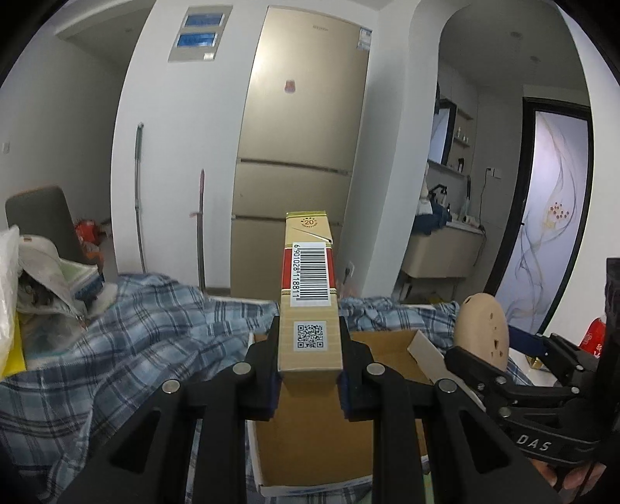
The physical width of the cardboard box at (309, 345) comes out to two centimetres.
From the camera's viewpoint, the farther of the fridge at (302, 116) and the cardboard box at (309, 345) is the fridge.
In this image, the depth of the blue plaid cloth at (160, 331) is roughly twenty-five centimetres.
